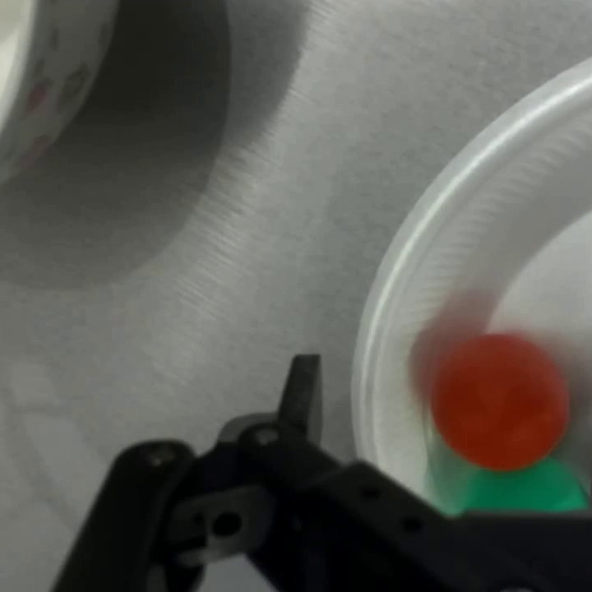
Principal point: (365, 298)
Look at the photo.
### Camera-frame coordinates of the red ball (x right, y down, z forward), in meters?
(0.037, 0.026, 0.166)

